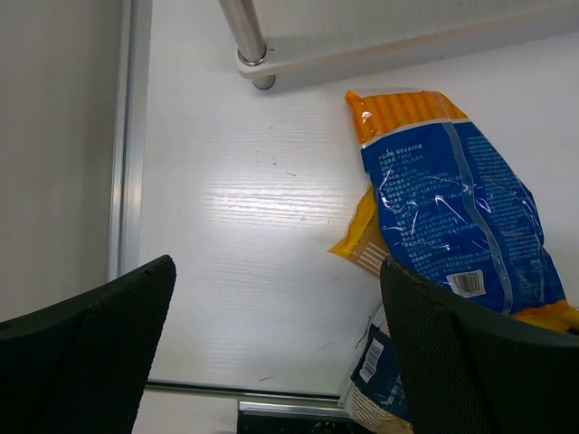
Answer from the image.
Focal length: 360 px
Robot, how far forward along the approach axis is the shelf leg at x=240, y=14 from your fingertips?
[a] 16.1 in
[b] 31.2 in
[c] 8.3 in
c
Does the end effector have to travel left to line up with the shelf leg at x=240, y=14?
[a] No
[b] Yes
b
